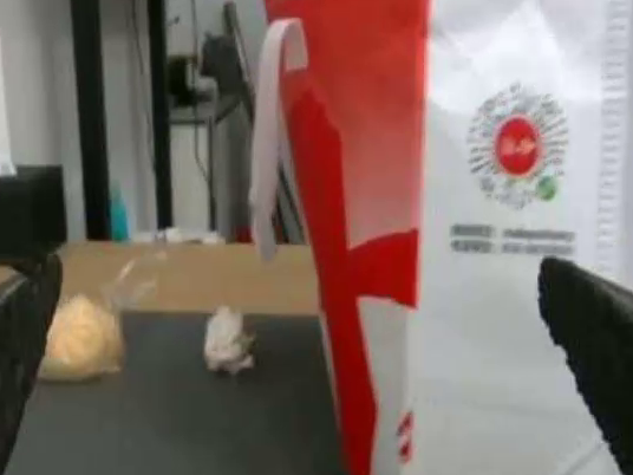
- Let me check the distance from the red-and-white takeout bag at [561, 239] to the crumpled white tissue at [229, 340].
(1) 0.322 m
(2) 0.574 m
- 1
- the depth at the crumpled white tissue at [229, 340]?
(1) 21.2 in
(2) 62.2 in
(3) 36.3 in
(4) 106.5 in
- 1
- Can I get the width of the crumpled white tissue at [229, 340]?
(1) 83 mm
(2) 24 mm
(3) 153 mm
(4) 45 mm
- 4
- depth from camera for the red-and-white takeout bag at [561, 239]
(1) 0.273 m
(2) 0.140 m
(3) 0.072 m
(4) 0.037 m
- 1
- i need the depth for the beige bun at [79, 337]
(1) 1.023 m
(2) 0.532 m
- 2
